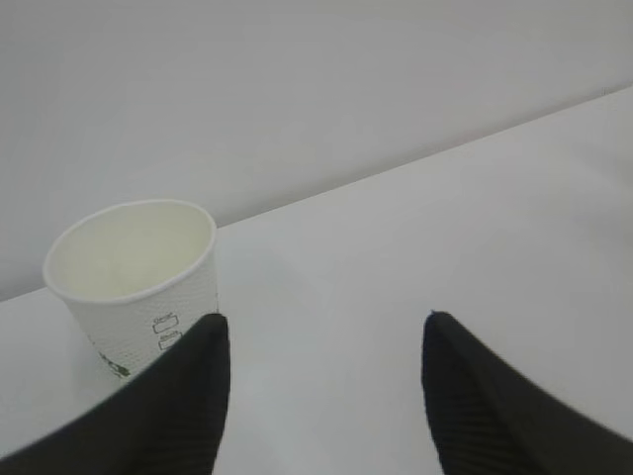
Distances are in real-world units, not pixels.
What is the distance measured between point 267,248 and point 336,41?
0.20 metres

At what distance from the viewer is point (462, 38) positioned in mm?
528

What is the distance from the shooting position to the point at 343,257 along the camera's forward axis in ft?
1.40

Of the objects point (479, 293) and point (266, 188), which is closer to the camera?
point (479, 293)

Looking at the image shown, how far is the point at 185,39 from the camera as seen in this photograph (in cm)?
38.9

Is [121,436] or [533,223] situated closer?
[121,436]

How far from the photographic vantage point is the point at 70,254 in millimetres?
268

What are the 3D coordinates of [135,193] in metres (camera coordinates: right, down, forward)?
(-0.162, -0.025, 0.439)

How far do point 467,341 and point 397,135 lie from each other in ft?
1.57

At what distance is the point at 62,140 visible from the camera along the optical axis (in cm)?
38.5

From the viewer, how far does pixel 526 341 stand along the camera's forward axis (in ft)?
1.10

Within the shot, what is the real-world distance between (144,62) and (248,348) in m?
0.23

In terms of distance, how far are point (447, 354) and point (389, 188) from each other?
42.6 centimetres

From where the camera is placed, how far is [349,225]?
0.47 m

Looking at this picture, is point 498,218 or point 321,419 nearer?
point 321,419

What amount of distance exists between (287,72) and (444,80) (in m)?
0.20

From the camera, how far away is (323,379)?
32.0 cm

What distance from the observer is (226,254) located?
44.1cm

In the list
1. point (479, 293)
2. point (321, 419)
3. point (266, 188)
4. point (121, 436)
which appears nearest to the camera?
point (121, 436)

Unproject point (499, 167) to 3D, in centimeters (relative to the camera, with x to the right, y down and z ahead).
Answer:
(20.3, -5.9, 54.1)

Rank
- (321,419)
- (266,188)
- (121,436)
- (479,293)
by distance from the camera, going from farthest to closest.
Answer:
(266,188) > (479,293) > (321,419) > (121,436)

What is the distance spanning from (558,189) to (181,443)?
49.8 cm

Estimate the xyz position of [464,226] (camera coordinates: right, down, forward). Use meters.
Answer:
(0.137, 0.004, 0.453)
